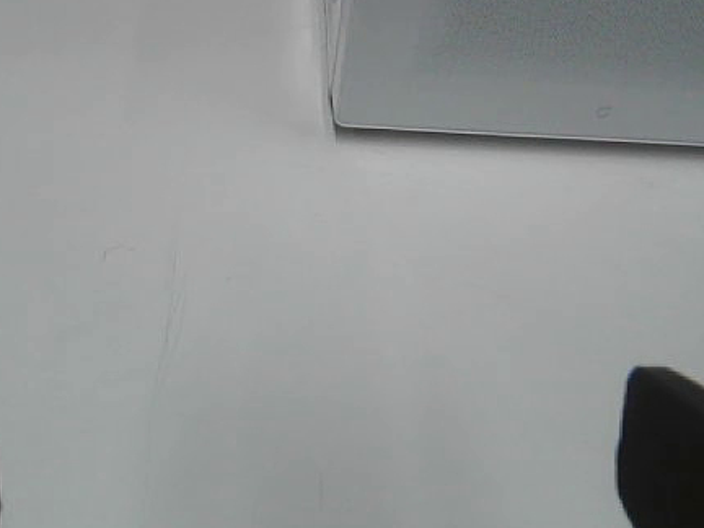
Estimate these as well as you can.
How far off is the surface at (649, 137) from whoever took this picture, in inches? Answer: 22.7 in
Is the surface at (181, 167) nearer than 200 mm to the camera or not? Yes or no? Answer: no
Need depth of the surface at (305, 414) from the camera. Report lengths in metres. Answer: 0.422 m
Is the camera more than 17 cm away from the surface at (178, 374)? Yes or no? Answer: yes
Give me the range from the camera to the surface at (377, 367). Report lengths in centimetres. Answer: 44.5 cm
